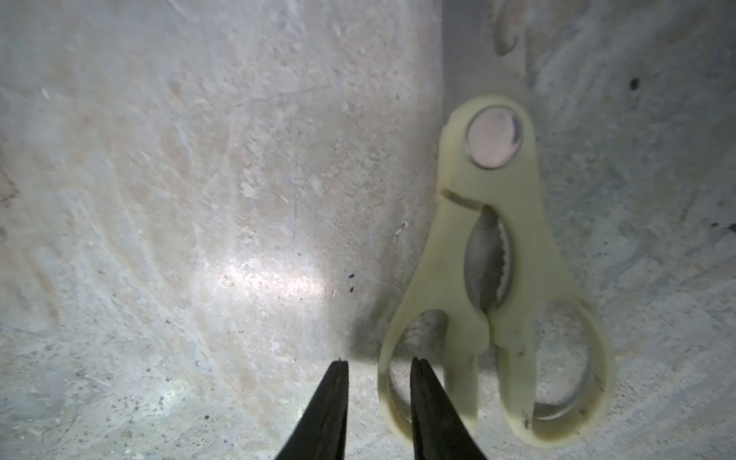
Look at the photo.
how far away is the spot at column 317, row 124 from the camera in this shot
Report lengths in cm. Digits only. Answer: 8.2
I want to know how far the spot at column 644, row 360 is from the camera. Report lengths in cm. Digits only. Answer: 10.0
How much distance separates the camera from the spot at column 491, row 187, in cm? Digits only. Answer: 7.4
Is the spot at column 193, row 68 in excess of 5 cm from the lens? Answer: yes
